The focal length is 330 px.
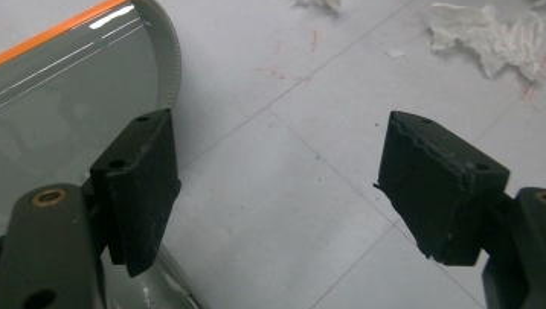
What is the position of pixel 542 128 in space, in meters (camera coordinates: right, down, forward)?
(0.147, -0.014, 0.187)

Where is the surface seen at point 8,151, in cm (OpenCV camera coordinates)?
(-14.9, -0.2, 17.9)

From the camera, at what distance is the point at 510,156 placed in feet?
0.59

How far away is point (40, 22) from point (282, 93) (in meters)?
0.18

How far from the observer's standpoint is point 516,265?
0.216 ft

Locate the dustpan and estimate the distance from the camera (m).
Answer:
[35,125], 0.187 m

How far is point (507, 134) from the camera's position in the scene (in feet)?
0.61

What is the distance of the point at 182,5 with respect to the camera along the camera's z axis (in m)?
0.23

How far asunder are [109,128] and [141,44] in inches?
2.51

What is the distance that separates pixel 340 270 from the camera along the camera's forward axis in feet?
0.50

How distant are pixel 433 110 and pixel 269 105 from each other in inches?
3.70

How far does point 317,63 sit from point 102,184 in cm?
16.3

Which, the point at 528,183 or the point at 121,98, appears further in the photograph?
the point at 121,98

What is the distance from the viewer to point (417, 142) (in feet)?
0.30

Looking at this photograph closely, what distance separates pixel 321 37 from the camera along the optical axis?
0.719ft

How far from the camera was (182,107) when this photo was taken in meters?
0.19

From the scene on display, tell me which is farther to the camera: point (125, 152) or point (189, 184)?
point (189, 184)

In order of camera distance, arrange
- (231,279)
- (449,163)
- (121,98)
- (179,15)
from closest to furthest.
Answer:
(449,163)
(231,279)
(121,98)
(179,15)
